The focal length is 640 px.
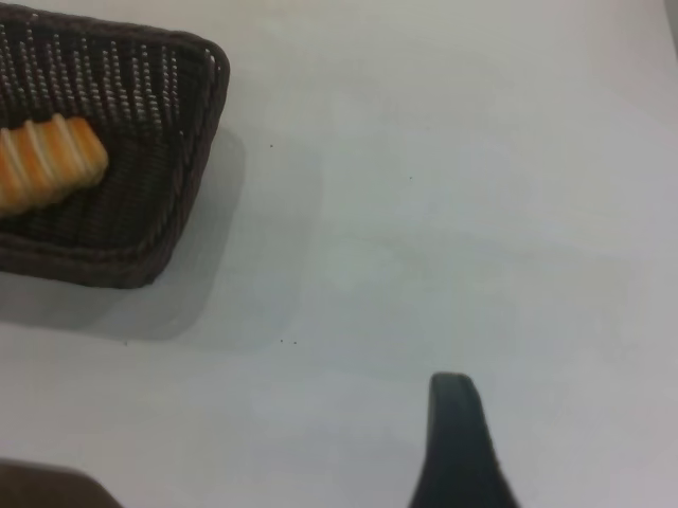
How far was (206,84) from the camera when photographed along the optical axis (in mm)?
439

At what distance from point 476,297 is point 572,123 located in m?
0.21

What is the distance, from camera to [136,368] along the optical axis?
0.44 m

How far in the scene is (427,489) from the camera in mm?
88

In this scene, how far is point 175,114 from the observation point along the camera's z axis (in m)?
0.50

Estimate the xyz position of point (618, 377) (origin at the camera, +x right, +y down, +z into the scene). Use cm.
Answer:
(20.0, 8.3, 45.7)

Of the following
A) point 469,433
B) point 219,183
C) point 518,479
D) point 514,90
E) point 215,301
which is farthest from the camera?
point 514,90

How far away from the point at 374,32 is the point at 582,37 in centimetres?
20.4

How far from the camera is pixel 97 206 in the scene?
487mm

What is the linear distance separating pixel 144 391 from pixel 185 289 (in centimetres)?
7.9

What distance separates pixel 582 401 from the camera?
446mm

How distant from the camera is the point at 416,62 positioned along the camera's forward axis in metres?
0.60

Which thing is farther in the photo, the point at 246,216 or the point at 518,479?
the point at 246,216

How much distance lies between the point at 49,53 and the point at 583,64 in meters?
0.47

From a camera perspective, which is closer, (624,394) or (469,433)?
(469,433)

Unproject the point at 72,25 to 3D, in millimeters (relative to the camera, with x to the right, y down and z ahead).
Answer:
(-181, -163, 453)

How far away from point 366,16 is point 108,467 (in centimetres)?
46.5

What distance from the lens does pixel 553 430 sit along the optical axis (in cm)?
43.5

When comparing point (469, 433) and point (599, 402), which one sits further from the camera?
point (599, 402)

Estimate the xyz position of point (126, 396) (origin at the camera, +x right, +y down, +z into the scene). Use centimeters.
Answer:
(-13.7, 9.1, 42.9)

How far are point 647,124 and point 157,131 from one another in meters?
0.43

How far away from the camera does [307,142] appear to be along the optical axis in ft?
1.80

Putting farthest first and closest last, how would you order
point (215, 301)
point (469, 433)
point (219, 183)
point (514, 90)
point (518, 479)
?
point (514, 90), point (219, 183), point (215, 301), point (518, 479), point (469, 433)
